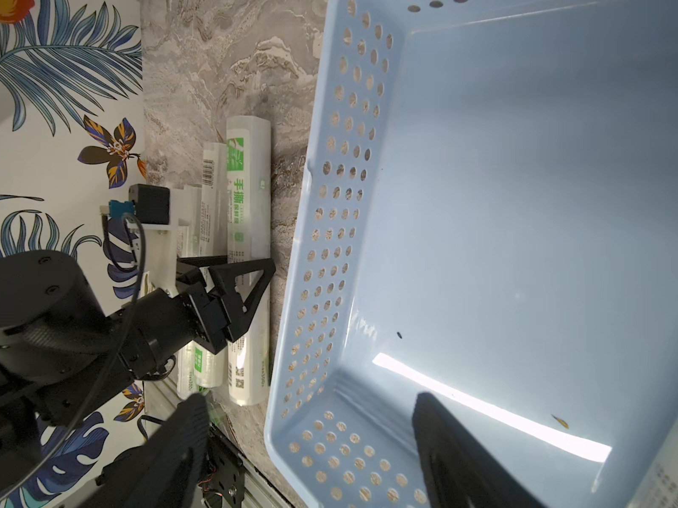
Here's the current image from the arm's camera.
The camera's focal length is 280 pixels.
- Estimate how much forward motion is left before the fingertips draw even with the light-blue basket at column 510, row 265.
- 98 millimeters.
- Is the gripper currently to the right of the light-blue basket, so that it must move left? Answer yes or no.
- No.
